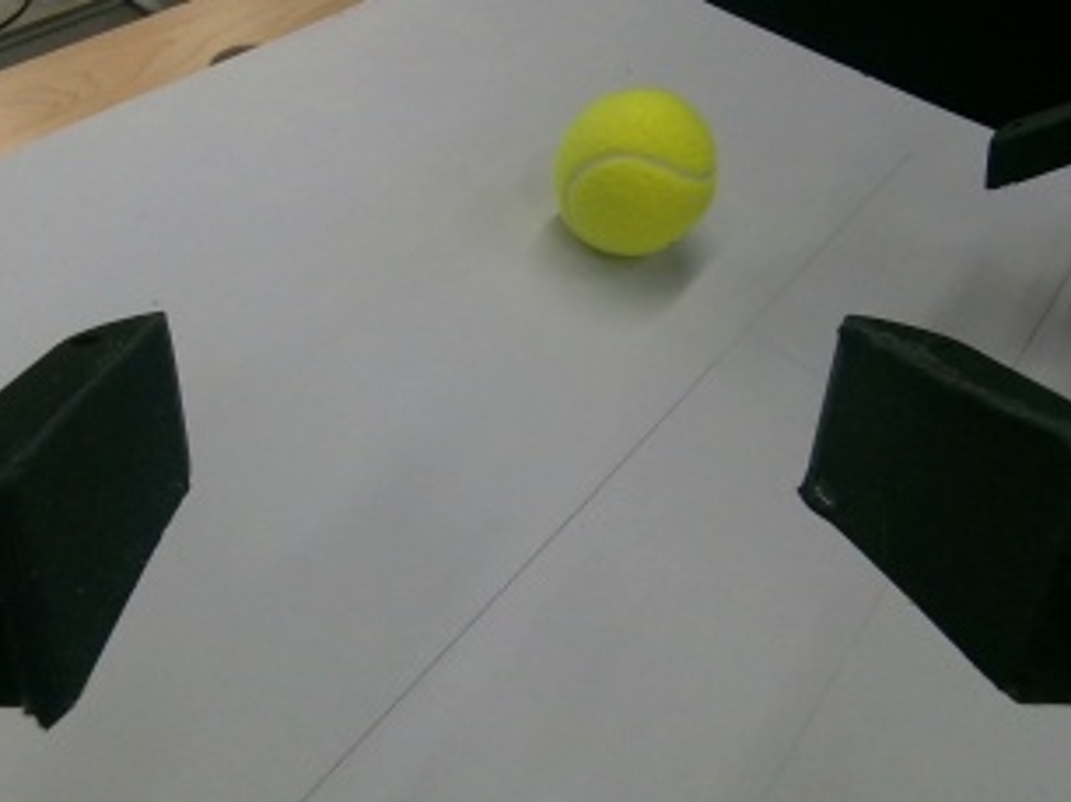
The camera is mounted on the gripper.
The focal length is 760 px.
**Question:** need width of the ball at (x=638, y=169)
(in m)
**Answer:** 0.063 meters

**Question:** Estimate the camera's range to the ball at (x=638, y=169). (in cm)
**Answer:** 28.7 centimeters

